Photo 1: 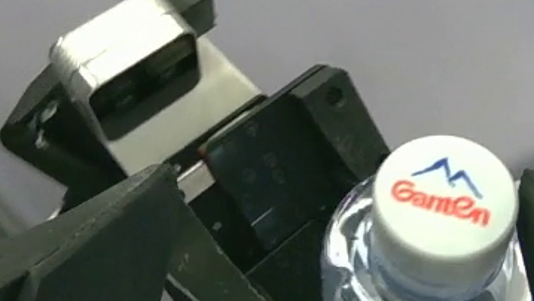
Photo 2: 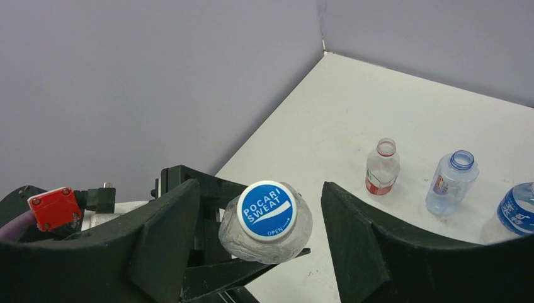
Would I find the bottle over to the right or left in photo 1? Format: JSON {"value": "right"}
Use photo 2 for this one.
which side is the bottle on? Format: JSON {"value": "right"}
